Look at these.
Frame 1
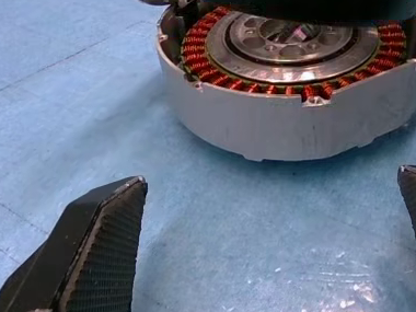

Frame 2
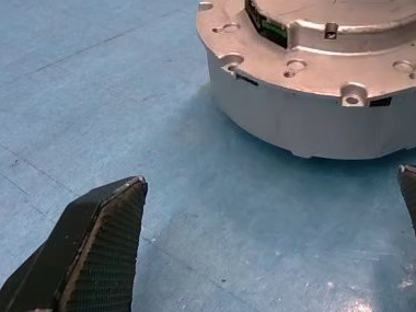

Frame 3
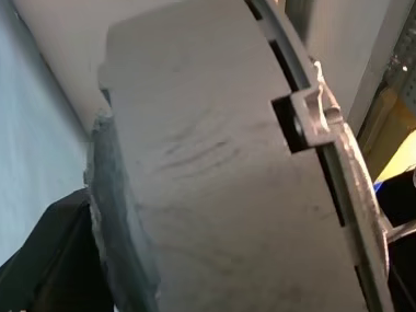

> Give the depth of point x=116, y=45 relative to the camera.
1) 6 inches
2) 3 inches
2) 3 inches
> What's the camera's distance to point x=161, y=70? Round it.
3 inches
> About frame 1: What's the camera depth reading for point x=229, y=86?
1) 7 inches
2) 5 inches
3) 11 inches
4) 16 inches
2) 5 inches
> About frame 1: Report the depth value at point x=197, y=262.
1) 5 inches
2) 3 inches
1) 5 inches
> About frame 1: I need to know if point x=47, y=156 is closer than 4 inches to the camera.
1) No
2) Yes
1) No
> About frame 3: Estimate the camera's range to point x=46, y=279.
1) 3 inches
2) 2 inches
1) 3 inches
